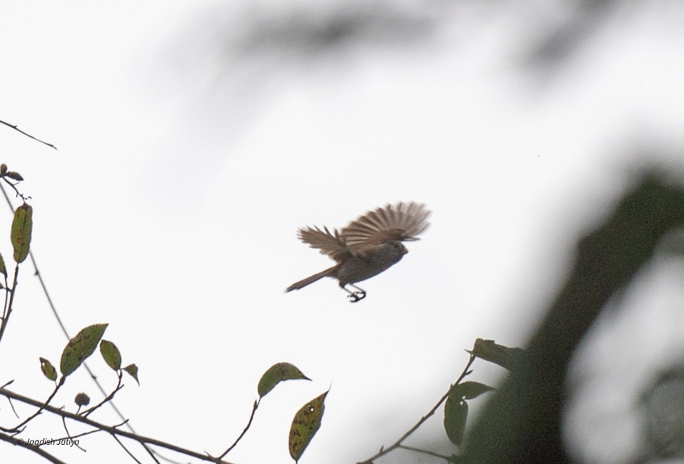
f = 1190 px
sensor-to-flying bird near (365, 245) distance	32.9 in
